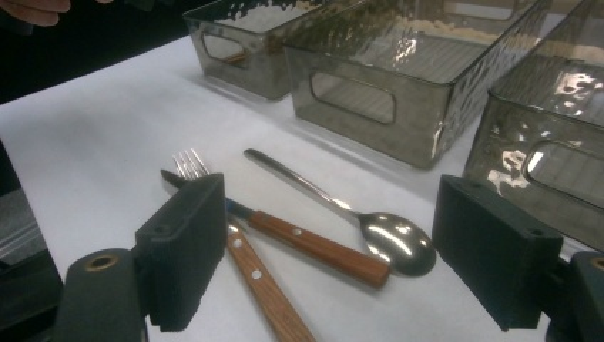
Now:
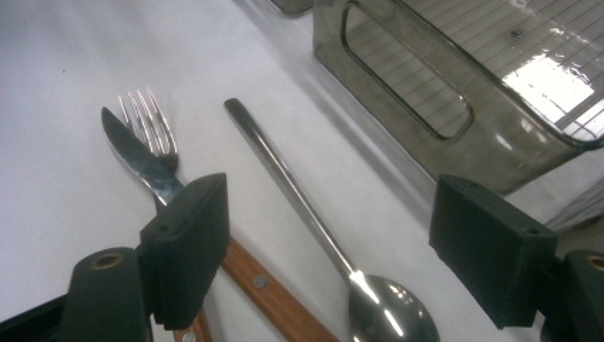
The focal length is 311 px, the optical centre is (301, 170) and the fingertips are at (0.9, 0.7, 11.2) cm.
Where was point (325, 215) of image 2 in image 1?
[329, 193]
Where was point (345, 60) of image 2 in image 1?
[319, 110]
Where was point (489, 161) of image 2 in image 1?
[416, 122]
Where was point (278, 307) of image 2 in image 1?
[313, 240]
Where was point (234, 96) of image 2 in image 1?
[249, 147]
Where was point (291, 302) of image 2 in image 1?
[321, 236]
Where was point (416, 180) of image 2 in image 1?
[384, 162]
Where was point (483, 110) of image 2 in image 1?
[398, 92]
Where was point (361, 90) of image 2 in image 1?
[333, 124]
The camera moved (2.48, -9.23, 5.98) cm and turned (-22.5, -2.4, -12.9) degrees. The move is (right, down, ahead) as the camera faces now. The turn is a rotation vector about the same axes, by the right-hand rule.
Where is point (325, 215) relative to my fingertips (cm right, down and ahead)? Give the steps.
In image 1: (329, 193)
Lens distortion: small
Corrected for the turn = (329, 193) rotated by (22.5, 2.4, 12.9) degrees = (352, 76)
Parallax in y = 76 - 215 = -139 px
Pixels from centre = 76 - 170 = -94 px
Depth = (focal length * move down - pixels from centre * move ahead) / parallax = (311 * (-9.23) - (-94) * 5.98) / (-139) = (-2870.53 - (-562.12)) / (-139) = -2308.41 / (-139) = 16.6 cm
Right of the camera = (x - centre x) * depth / focal length = (325 - 301) * 16.6 / 311 = 1.3 cm
Down from the camera = (y - centre y) * depth / focal length = (215 - 170) * 16.6 / 311 = 2.4 cm
From the fingertips = (right, down, depth) - fingertips = (1.3, 2.4, 16.6) - (0.9, 0.7, 11.2) = (0.4, 1.7, 5.4) cm
Between the fingers? no
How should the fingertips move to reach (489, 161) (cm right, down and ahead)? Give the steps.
In image 1: (416, 122)
Lens distortion: small
Corrected for the turn = (416, 122) rotated by (22.5, 2.4, 12.9) degrees = (472, 15)
Parallax in y = 15 - 161 = -146 px
Pixels from centre = 15 - 170 = -155 px
Depth = (focal length * move down - pixels from centre * move ahead) / parallax = (311 * (-9.23) - (-155) * 5.98) / (-146) = (-2870.53 - (-926.9)) / (-146) = -1943.63 / (-146) = 13.3 cm
Right of the camera = (x - centre x) * depth / focal length = (489 - 301) * 13.3 / 311 = 8.0 cm
Down from the camera = (y - centre y) * depth / focal length = (161 - 170) * 13.3 / 311 = -0.4 cm
From the fingertips = (right, down, depth) - fingertips = (8.0, -0.4, 13.3) - (0.9, 0.7, 11.2) = (7.1, -1.1, 2.1) cm
Between the fingers? no
